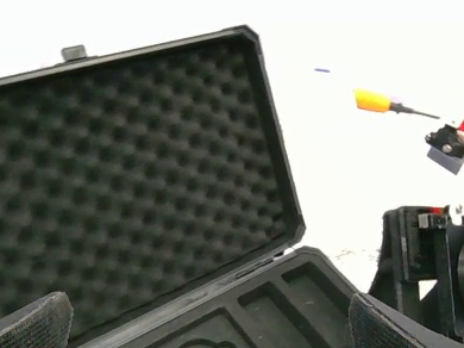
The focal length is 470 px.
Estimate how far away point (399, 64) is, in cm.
70.9
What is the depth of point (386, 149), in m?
0.681
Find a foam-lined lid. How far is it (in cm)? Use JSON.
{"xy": [119, 181], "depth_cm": 41.1}
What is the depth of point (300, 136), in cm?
65.6
